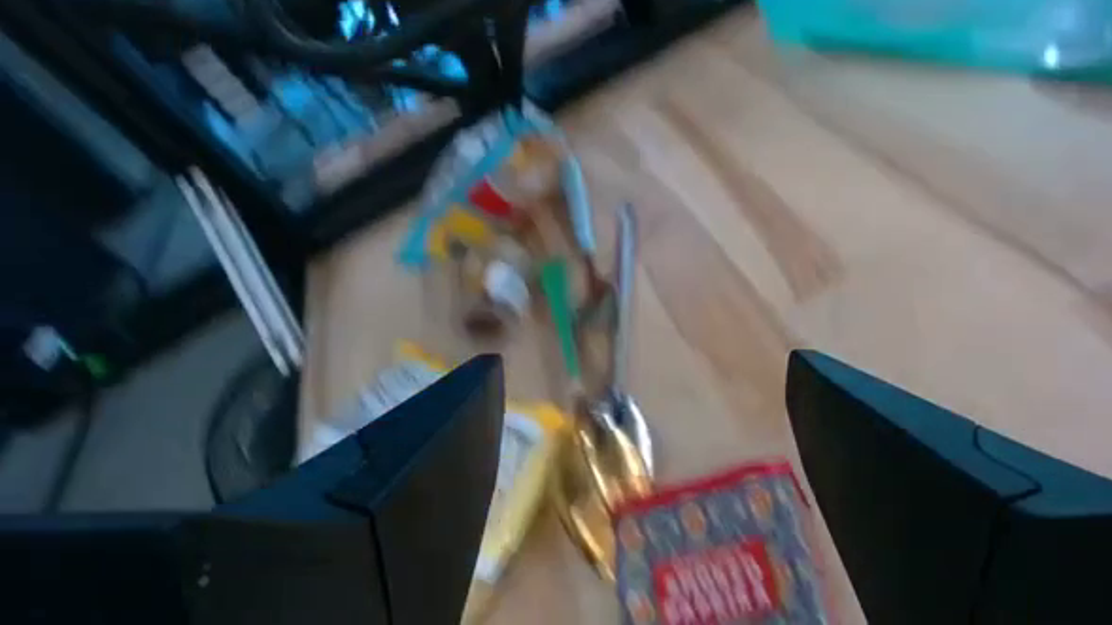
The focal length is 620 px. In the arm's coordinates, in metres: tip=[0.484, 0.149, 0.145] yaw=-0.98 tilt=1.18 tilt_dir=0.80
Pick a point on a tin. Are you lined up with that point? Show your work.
Tin: at (718, 550)
Going straight down, the gripper lands at: (806, 575)
Error right in the picture ≈ -0.024 m
Error up in the picture ≈ 0.011 m
Picture right, in the arm's axes = (cos(yaw), sin(yaw)) = (cos(-0.98), sin(-0.98)) = (0.557, -0.830)
Picture up, in the arm's axes = (-sin(yaw), cos(yaw)) = (0.830, 0.557)
Move = error right · picture right + error up · picture up = -0.024 · (0.557, -0.830) + 0.011 · (0.830, 0.557) = (-0.004, 0.026) m
Target = tip + move = (0.484, 0.149) + (-0.004, 0.026) = (0.480, 0.175) m
Length of the move = √((-0.004)² + 0.026²) = 0.026 m
Lined up (within 0.02 m)? 0.026 ≥ 0.02, so no
